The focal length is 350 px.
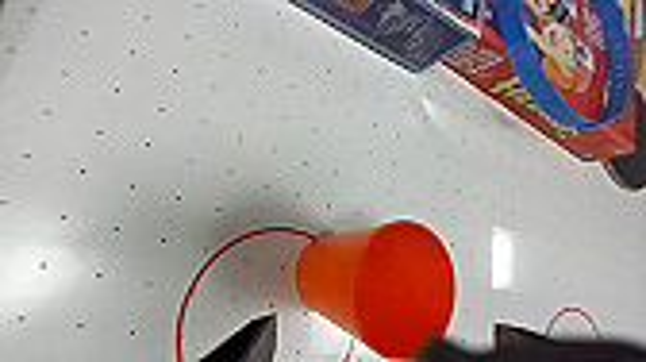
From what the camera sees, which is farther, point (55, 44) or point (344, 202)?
point (344, 202)

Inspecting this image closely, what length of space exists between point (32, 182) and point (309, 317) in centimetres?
18.1

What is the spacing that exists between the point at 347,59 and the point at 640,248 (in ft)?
1.64

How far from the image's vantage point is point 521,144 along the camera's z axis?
38.5cm

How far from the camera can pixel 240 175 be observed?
0.23 m

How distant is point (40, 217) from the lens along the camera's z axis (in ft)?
0.59

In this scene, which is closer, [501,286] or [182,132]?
[182,132]

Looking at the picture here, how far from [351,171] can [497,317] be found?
209mm

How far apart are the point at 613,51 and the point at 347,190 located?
35.5cm

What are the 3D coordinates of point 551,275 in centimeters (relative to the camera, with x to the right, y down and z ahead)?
(25.2, 10.4, 38.3)

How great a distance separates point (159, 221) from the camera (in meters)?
0.20

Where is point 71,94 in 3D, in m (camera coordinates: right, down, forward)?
(-0.140, -0.048, 0.193)

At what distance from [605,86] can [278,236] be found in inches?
15.38

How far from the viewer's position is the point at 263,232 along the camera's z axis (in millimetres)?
235

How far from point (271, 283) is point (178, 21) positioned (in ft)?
0.60

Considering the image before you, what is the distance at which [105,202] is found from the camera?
194 mm

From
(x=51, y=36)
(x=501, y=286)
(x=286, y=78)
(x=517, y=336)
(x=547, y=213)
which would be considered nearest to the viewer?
(x=517, y=336)

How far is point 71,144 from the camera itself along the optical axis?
190 millimetres

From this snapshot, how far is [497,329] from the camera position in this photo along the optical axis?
0.404 feet

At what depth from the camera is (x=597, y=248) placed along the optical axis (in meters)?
0.43

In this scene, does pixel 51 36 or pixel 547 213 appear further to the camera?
pixel 547 213

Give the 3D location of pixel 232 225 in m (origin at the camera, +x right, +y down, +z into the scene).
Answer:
(-0.058, 0.029, 0.226)

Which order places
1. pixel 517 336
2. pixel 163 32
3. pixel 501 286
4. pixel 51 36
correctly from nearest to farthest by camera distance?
pixel 517 336
pixel 51 36
pixel 163 32
pixel 501 286
